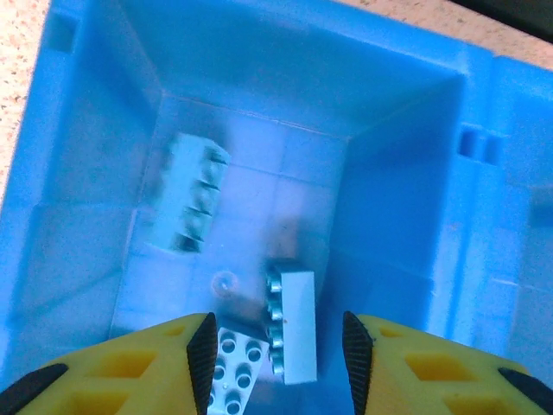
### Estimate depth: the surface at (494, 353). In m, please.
Maybe 0.248 m.

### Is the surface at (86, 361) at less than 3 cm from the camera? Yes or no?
no

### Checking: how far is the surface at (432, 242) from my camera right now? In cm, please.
It's roughly 12.5 cm from the lens.

